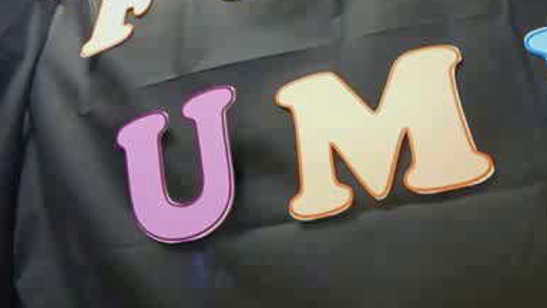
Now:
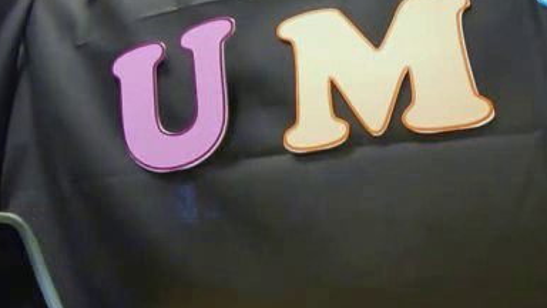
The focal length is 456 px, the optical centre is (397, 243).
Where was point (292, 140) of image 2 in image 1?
[298, 208]
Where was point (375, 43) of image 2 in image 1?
[372, 105]
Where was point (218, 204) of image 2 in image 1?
[229, 273]
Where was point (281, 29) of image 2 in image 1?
[280, 95]
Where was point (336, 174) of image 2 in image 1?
[343, 239]
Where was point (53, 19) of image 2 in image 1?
[56, 85]
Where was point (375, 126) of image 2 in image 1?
[378, 189]
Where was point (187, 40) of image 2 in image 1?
[189, 110]
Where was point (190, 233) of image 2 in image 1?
[203, 299]
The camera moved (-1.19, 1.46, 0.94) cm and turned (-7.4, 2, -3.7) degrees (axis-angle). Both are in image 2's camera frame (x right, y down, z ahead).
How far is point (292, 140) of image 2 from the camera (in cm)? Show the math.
In image 1: (298, 208)
Lens distortion: too large to triangulate
Estimated depth ≈ 80.1 cm
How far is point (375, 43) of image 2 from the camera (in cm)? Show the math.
In image 1: (372, 105)
Lens distortion: too large to triangulate
Estimated depth ≈ 76.3 cm
